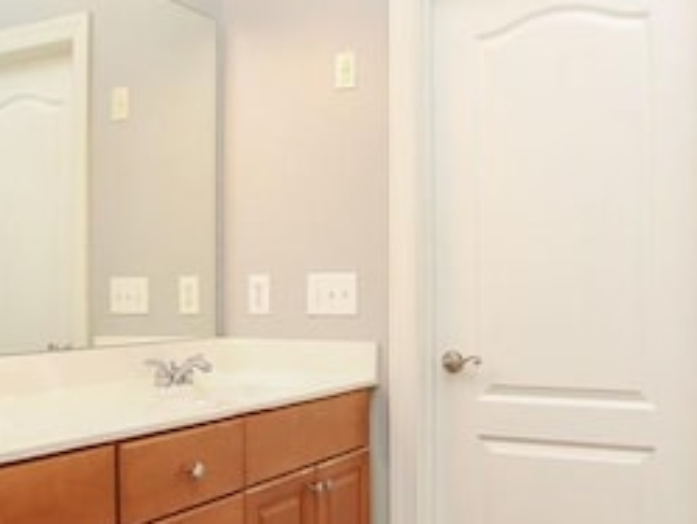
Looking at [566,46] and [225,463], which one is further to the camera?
[566,46]

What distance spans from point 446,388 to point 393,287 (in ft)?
1.08

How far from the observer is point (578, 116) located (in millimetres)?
2096

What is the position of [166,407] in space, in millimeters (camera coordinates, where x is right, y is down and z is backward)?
(-384, 313, -1727)

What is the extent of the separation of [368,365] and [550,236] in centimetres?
62

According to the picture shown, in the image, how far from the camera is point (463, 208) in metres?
2.24

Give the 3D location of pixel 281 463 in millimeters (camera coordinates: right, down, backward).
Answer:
(-151, 470, -1860)

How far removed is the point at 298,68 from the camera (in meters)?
2.42

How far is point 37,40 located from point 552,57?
131 centimetres

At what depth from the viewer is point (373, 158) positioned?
7.47 ft

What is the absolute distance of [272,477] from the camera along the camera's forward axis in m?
1.83

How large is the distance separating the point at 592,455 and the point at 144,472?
46.2 inches

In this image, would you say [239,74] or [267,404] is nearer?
[267,404]

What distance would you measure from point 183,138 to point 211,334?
0.59 metres

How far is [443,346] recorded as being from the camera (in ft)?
7.42

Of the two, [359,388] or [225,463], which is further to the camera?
[359,388]

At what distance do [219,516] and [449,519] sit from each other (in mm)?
831

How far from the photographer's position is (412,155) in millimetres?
2206

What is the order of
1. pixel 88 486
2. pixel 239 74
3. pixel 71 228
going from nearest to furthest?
pixel 88 486
pixel 71 228
pixel 239 74

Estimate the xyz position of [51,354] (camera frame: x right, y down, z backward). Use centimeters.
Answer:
(-72, 23, -199)

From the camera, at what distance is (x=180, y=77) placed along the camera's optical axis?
94.3 inches

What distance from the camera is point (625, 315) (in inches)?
79.3

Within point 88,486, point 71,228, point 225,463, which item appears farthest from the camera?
point 71,228
